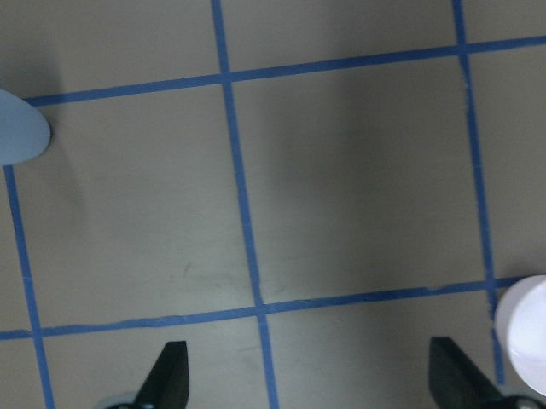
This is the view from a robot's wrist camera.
If I'm looking through this camera, how far away is point (480, 37), in centimetres? Answer in JSON.
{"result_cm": 39.6}
the depth at point (229, 225), in centimetres? Answer in JSON.
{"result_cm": 41.5}
Length of the straight line joining point (462, 110) and point (415, 43), in centimetres? Answer in JSON.
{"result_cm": 8.2}
distance point (206, 48) and point (316, 354)
Measure in centimetres. Answer in JSON.
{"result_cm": 33.9}
What's the camera depth reading for point (316, 354), in centimetres? Answer in JSON.
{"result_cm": 42.2}
i need the depth for point (462, 110)
Measure in centimetres. Answer in JSON.
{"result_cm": 40.2}
What depth does the camera see point (415, 43) at, in centimetres? Answer in JSON.
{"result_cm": 39.8}
Could you estimate how far point (288, 99) is from the camera, in centimetres? Answer in JSON.
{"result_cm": 40.4}
